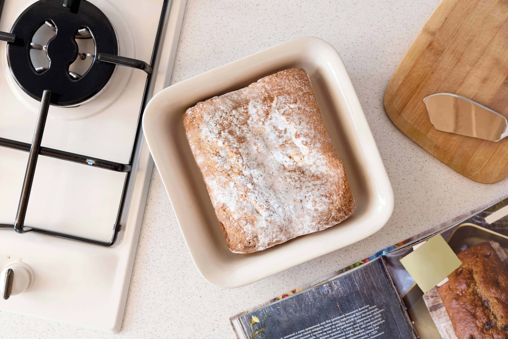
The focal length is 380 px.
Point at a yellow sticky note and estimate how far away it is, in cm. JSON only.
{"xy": [431, 262], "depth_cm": 43.3}
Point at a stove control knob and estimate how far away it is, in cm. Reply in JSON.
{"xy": [15, 279], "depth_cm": 40.5}
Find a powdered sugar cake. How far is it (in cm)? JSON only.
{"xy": [268, 163], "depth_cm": 37.4}
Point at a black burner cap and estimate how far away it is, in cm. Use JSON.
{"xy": [61, 50], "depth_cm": 38.8}
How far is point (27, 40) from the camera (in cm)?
39.3
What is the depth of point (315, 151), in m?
0.368
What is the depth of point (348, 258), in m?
0.450
